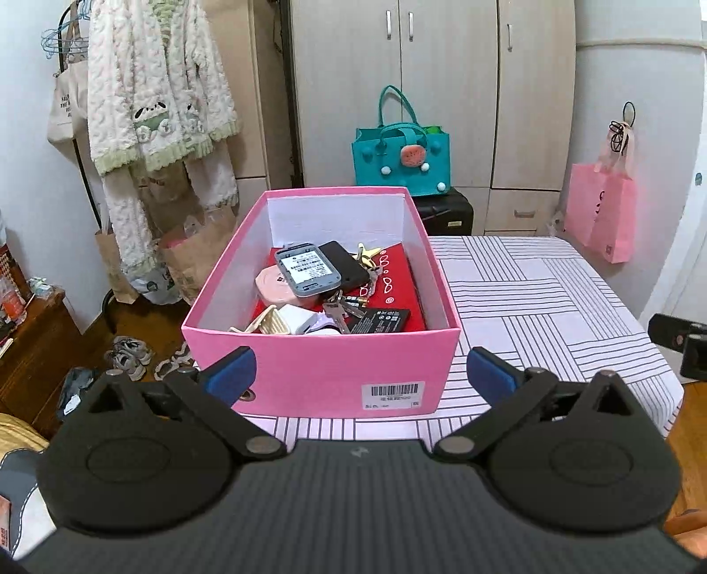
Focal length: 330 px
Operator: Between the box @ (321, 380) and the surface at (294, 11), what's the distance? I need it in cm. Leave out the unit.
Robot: 112.9
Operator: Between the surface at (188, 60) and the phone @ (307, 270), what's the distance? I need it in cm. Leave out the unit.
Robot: 95.1
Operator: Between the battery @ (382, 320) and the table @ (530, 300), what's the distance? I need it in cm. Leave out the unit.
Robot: 22.7
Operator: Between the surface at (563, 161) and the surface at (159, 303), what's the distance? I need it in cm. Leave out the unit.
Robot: 176.6
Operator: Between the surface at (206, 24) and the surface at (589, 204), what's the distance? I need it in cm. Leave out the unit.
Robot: 144.9
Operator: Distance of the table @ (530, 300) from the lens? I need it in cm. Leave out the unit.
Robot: 41.3
